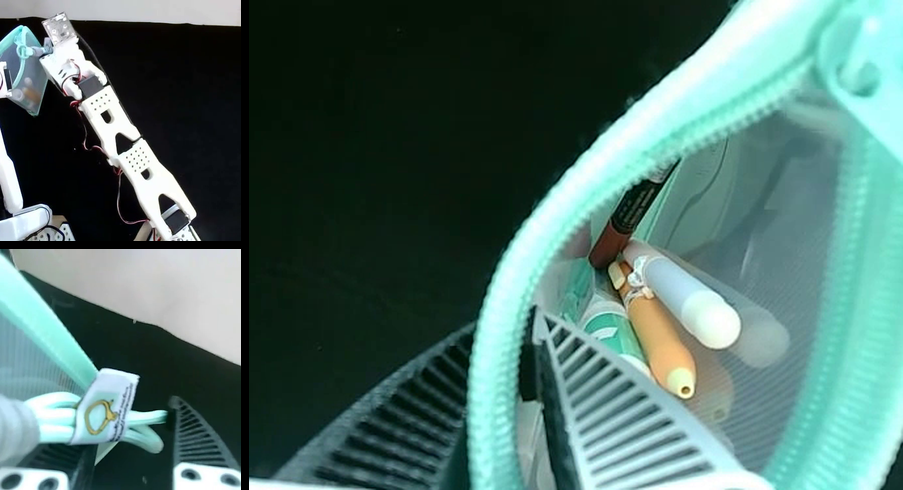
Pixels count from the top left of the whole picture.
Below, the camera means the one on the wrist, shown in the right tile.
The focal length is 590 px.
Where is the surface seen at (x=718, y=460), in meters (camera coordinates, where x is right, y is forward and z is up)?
(0.020, 0.088, -0.031)

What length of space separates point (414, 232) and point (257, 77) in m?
0.079

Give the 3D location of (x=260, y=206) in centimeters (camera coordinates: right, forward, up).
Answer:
(-11.6, 21.7, 1.4)

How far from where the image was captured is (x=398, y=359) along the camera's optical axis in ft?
0.739

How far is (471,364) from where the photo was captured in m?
0.111

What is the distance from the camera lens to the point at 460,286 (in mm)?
223

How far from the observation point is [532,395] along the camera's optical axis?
0.117 m

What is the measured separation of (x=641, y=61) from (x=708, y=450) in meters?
0.157

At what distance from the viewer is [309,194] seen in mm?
217

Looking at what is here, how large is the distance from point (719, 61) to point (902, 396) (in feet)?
0.236

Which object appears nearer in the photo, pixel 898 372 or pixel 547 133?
pixel 898 372

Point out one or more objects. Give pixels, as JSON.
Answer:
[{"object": "coloured pens", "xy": [663, 317]}]

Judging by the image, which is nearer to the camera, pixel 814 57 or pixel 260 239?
pixel 814 57

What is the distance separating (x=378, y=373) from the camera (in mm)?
226

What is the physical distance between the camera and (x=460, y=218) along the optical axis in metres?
0.220

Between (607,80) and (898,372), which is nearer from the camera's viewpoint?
(898,372)

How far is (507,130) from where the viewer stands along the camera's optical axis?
0.216m

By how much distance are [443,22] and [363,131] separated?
49mm
